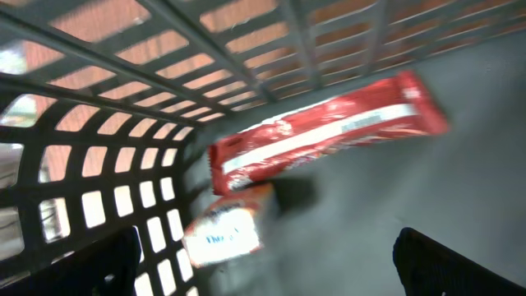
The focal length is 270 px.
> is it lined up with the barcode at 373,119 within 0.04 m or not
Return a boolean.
False
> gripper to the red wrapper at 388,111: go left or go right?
For alignment with the red wrapper at 388,111, the direction of travel is right.
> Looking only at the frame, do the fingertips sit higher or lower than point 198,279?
The fingertips are higher in the frame.
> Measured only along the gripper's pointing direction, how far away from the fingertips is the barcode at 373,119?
The remaining forward travel before the fingers are even with the barcode at 373,119 is 10.2 cm.
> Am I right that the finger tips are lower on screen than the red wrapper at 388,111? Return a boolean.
True.
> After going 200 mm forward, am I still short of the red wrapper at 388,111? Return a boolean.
False
